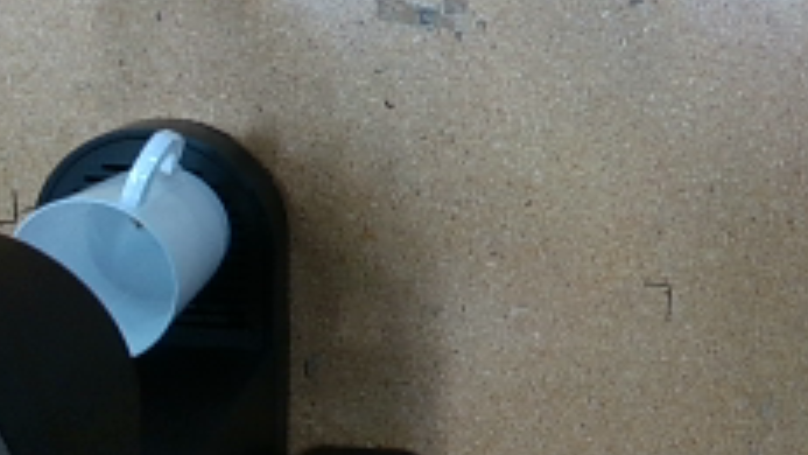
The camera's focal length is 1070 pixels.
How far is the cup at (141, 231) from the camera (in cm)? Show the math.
Actual span ~ 6.2 cm
Opposite edges: (98, 187), (198, 290)
Span in the image = sqrt((198 - 98)**2 + (290 - 187)**2) = 144 px
Distance from the camera = focal length * actual span / span in the image = 1070 * 6.2 / 144 = 46.1 cm
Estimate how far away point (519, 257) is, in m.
0.556
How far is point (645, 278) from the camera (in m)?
0.557
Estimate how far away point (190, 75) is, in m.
0.538
